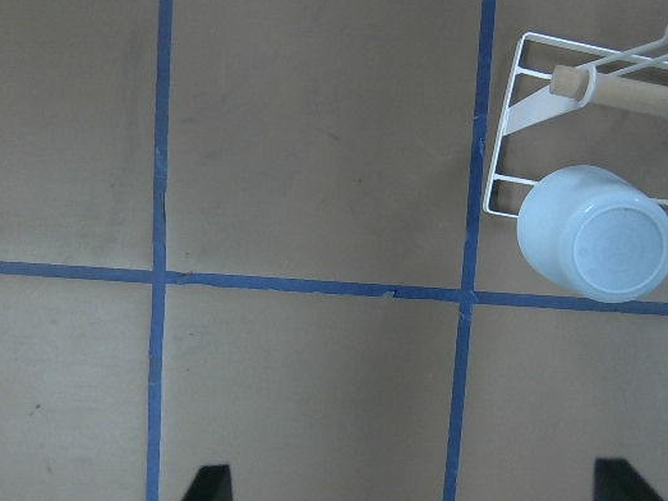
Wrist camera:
Give me the direct distance from the surface at (291,256) to the surface at (424,168). Use a full sentence.
A straight line from the surface at (291,256) to the surface at (424,168) would be 121 mm long.
Give the depth of the surface at (4,482) relative to the camera. Use a full sentence.
The z-distance from the camera to the surface at (4,482) is 488 mm.
Is it more than 220 mm from the camera to the surface at (424,168)? Reply YES or NO.
YES
From the viewpoint of this shot, is the surface at (282,90) under 1000 mm away? Reply YES or NO.
YES
Judge whether the surface at (68,90) lies more than 1000 mm away from the camera. Reply YES or NO.
NO
How far does the camera sit from the surface at (196,463)? Use a full sentence.
The distance between the lens and the surface at (196,463) is 477 mm.
